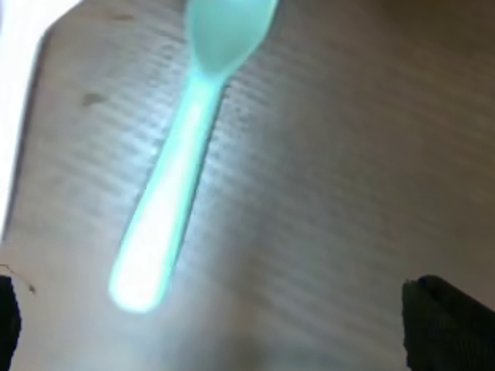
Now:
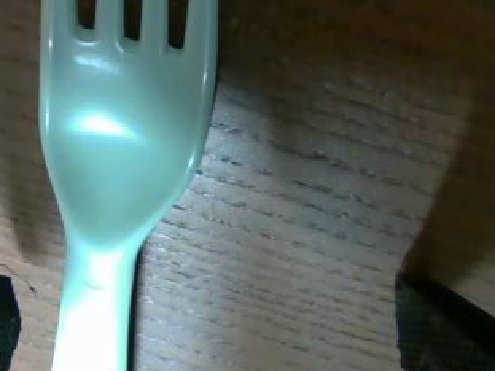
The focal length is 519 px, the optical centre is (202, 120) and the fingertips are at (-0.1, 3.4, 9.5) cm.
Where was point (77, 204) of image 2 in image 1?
[203, 44]
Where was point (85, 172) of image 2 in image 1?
[207, 27]
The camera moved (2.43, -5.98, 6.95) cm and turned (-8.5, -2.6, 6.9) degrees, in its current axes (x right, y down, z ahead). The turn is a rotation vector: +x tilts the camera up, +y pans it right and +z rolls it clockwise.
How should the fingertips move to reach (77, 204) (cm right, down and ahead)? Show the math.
Match in image 1: (203, 44)
Lens distortion: small
Corrected for the turn = (203, 44) rotated by (8.5, 2.6, -6.9) degrees = (213, -38)
Disparity in y = -38 - 204 = -242 px
Pixels from centre = -38 - 120 = -158 px
Depth = (focal length · move down - pixels from centre · move ahead) / disparity = (519 · (-5.98) - (-158) · 6.95) / (-242) = (-3103.62 - (-1098.1)) / (-242) = -2005.52 / (-242) = 8.3 cm
Right of the camera = (x - centre x) · depth / focal length = (77 - 202) · 8.3 / 519 = -2.0 cm
Down from the camera = (y - centre y) · depth / focal length = (204 - 120) · 8.3 / 519 = 1.3 cm
Offset = (right, down, depth) - fingertips = (-2.0, 1.3, 8.3) - (-0.1, 3.4, 9.5) = (-1.9, -2.1, -1.2) cm
Is that point where the fingertips would close? no
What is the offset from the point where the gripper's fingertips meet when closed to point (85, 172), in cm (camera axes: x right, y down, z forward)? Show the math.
Match in image 1: (207, 27)
Lens distortion: small
Corrected for the turn = (207, 27) rotated by (8.5, 2.6, -6.9) degrees = (215, -57)
Disparity in y = -57 - 172 = -229 px
Pixels from centre = -57 - 120 = -177 px
Depth = (focal length · move down - pixels from centre · move ahead) / disparity = (519 · (-5.98) - (-177) · 6.95) / (-229) = (-3103.62 - (-1230.15)) / (-229) = -1873.47 / (-229) = 8.2 cm
Right of the camera = (x - centre x) · depth / focal length = (85 - 202) · 8.2 / 519 = -1.8 cm
Down from the camera = (y - centre y) · depth / focal length = (172 - 120) · 8.2 / 519 = 0.8 cm
Offset = (right, down, depth) - fingertips = (-1.8, 0.8, 8.2) - (-0.1, 3.4, 9.5) = (-1.7, -2.6, -1.3) cm
Is that point where the fingertips would close? no
